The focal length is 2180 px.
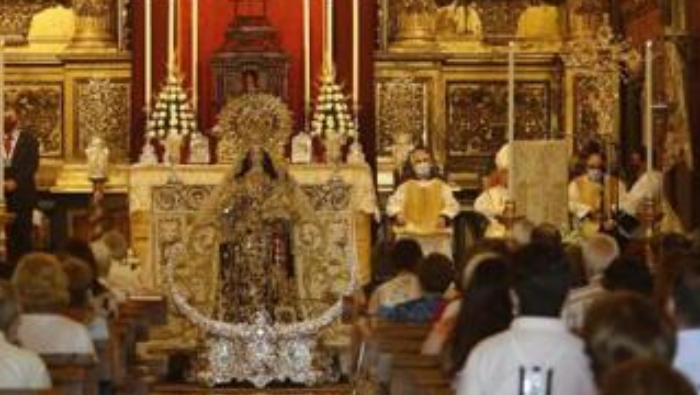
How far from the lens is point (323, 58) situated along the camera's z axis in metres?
23.4

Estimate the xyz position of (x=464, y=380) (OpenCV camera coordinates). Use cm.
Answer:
(43, 69, 819)

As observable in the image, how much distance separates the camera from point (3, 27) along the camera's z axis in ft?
78.1

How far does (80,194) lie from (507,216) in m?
7.54

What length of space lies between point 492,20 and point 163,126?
4180 millimetres

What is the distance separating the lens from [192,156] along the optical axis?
70.7 feet

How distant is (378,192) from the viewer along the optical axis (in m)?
22.7

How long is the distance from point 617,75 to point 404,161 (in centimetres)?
252

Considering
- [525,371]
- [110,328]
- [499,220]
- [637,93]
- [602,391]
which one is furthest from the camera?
[637,93]

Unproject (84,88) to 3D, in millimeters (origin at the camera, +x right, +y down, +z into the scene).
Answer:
(-2876, -1178, 23552)

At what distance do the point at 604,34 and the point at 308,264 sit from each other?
17.1ft

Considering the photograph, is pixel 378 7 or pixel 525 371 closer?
pixel 525 371

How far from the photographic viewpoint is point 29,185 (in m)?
19.4

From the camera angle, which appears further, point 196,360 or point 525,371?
point 196,360

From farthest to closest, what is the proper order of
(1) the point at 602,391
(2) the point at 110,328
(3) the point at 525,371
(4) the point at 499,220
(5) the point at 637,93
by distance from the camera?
1. (5) the point at 637,93
2. (4) the point at 499,220
3. (2) the point at 110,328
4. (3) the point at 525,371
5. (1) the point at 602,391

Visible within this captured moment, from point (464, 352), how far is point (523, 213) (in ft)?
26.1

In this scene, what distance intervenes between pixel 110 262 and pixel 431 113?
28.7 ft

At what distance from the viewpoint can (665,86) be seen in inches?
745

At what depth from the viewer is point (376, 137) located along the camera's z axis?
23.7m

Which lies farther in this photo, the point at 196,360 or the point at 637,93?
the point at 637,93

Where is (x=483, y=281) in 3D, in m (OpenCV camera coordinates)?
(0.57, 0.36, 9.41)

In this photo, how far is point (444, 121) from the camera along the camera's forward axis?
2367 centimetres

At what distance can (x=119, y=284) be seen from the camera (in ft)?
52.8
